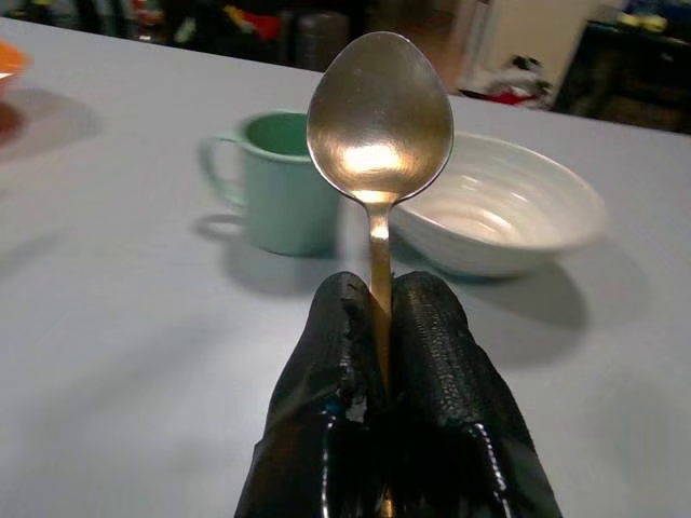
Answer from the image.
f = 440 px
Between the golden spoon near (378, 119) and point (104, 227), the object deeper in the scene is point (104, 227).
Between point (212, 309) and point (401, 250), the object deeper in the scene is point (401, 250).
Between point (601, 343) and point (552, 417), the object deeper in the scene is point (601, 343).
Between point (120, 263) and point (652, 405), the object deeper in the scene is point (120, 263).
The direct distance between point (552, 417) and the golden spoon near (378, 119) works out to 19.8 centimeters.
